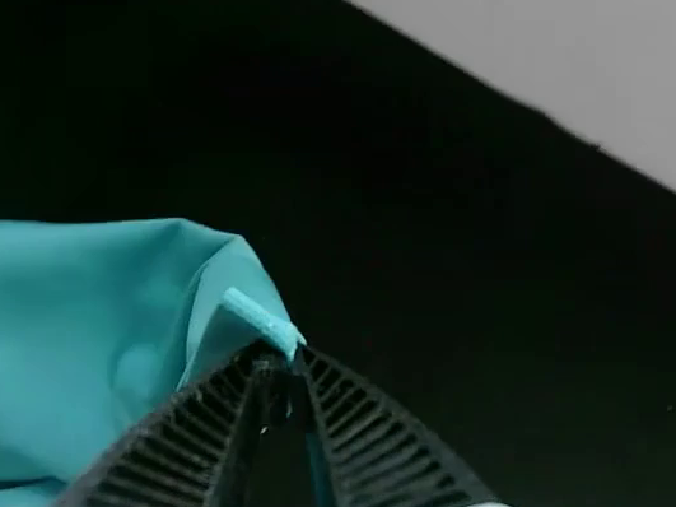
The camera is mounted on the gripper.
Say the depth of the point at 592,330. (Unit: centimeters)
38.9

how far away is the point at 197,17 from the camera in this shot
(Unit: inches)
14.7

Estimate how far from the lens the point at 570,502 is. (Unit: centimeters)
34.9

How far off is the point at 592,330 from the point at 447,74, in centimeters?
20.0

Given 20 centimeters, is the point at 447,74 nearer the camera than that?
no

